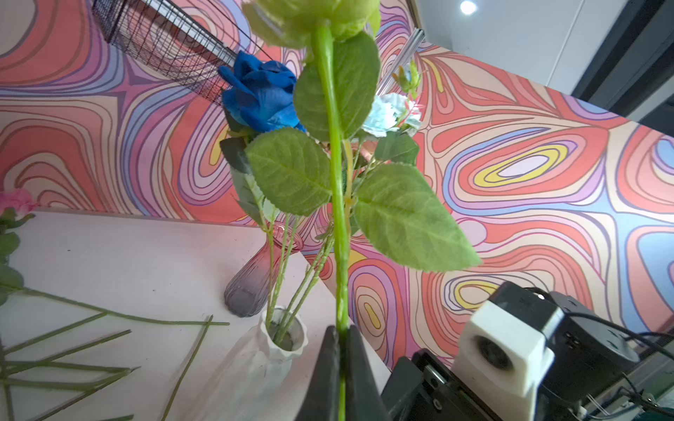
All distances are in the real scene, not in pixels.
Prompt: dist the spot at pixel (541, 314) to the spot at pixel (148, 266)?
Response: About 66.8cm.

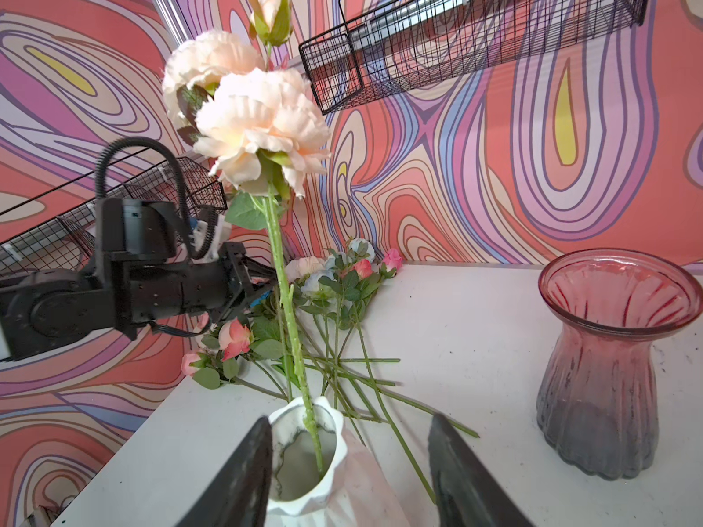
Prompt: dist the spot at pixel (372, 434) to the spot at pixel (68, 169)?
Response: About 70.1cm.

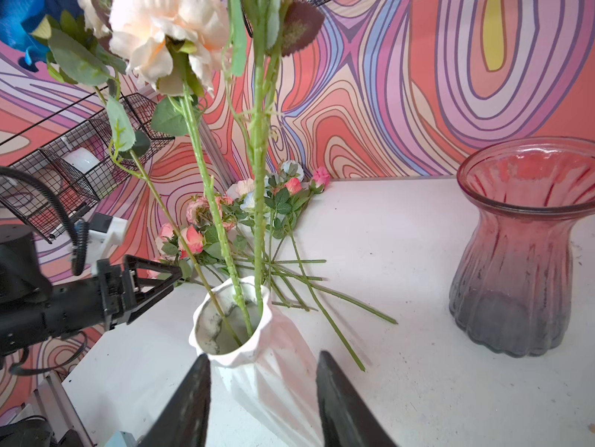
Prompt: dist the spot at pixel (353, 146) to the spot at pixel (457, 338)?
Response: About 45.2cm.

